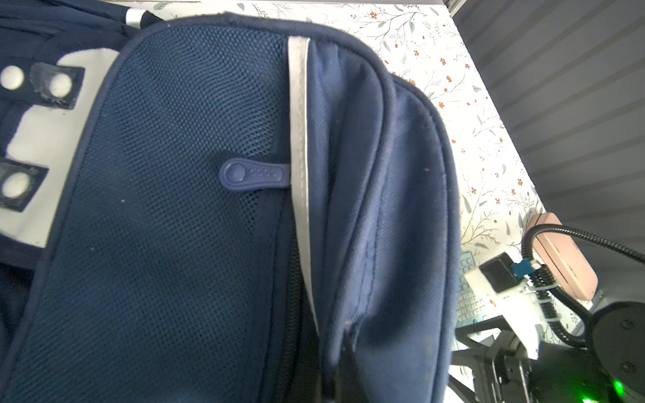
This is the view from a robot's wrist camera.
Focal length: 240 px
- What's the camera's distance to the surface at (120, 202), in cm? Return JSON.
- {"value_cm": 10.7}
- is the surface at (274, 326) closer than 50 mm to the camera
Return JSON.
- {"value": false}
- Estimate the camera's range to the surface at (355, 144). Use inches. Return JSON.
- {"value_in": 3.4}
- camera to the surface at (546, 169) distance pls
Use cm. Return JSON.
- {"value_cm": 54.0}
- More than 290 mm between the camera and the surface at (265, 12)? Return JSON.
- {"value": true}
